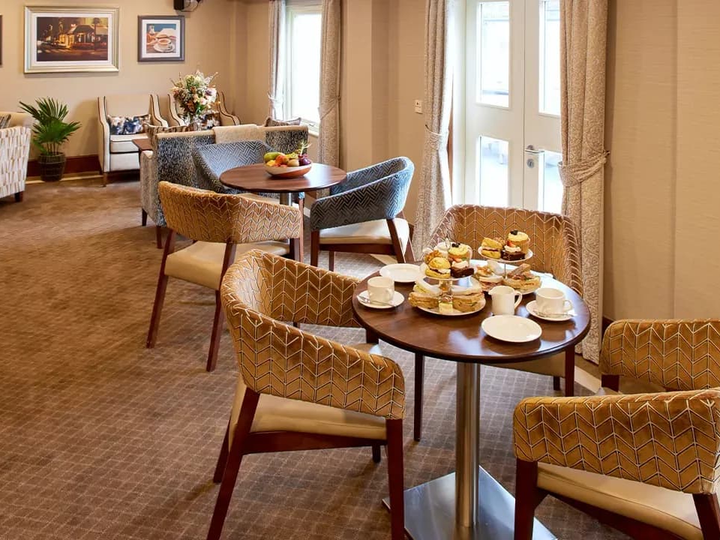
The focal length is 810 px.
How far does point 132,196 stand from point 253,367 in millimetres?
6869

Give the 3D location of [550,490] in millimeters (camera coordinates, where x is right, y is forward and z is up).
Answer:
(521, 2212, -603)

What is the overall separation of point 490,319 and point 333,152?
5188mm

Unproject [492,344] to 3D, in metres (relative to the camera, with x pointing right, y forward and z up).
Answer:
(0.39, 2.41, -0.22)

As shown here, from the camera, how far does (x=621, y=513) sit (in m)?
2.10

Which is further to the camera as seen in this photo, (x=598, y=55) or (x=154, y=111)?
(x=154, y=111)

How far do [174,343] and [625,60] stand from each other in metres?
2.88

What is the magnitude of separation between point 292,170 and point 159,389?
1728 mm

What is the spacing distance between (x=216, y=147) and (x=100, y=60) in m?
4.88

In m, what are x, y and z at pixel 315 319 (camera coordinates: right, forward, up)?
(-0.17, 3.06, -0.19)

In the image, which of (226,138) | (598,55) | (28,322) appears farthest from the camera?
(226,138)

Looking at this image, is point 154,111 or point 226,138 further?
point 154,111

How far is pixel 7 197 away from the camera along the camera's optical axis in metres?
8.85

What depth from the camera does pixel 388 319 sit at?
2643mm

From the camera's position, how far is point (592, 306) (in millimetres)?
4276

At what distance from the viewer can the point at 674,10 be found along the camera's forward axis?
12.2 ft

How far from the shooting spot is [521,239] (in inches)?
113

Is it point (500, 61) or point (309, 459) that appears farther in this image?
point (500, 61)

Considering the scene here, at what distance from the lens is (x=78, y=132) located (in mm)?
10243

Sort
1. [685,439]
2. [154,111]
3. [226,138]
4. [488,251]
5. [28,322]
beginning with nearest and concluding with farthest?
[685,439], [488,251], [28,322], [226,138], [154,111]

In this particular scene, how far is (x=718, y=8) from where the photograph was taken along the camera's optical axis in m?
3.28

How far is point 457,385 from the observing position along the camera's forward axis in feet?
8.88

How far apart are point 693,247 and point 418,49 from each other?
324cm
